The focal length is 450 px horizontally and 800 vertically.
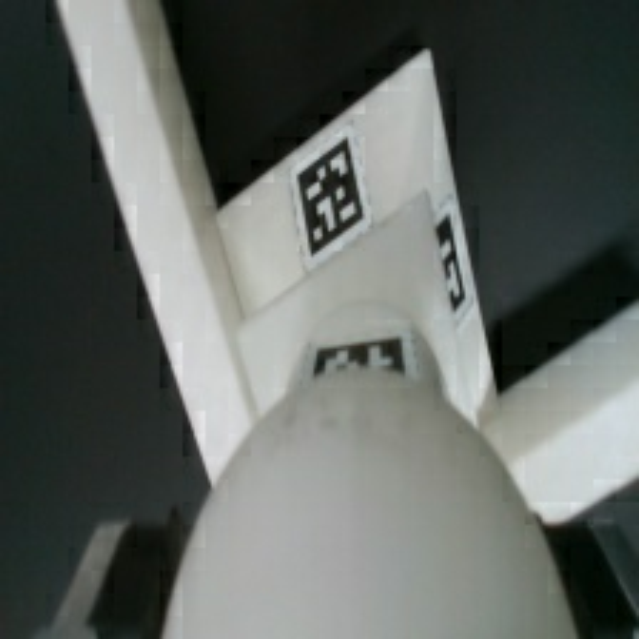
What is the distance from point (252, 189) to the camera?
6.88 inches

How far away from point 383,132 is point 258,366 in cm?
7.0

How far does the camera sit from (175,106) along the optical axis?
0.533 feet

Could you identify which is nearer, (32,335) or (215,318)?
(215,318)

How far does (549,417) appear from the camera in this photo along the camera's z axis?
0.166 metres

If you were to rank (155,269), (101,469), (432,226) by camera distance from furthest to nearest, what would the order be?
(101,469), (155,269), (432,226)

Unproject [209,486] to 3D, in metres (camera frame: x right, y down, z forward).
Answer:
(-0.052, 0.044, 0.205)

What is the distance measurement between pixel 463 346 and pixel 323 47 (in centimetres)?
8.3

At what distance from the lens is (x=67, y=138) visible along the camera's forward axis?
0.181 m

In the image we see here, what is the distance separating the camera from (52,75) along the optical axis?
0.177 metres

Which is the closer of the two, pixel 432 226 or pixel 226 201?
pixel 432 226

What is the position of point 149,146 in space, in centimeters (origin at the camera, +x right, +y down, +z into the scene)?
(-5.7, -3.1, 14.8)

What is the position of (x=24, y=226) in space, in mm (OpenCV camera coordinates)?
(-125, -20, 188)

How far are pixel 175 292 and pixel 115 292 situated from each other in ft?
0.165

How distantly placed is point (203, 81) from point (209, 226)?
3.3cm

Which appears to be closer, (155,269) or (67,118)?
(155,269)

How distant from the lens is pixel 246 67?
17.3 centimetres

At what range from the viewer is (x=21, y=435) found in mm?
204

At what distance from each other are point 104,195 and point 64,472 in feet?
0.252

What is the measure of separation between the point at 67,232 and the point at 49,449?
2.32 inches

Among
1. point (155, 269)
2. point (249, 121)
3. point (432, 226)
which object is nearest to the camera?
point (432, 226)

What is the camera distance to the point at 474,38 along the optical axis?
0.167 meters

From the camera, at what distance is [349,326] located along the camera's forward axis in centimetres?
11.5
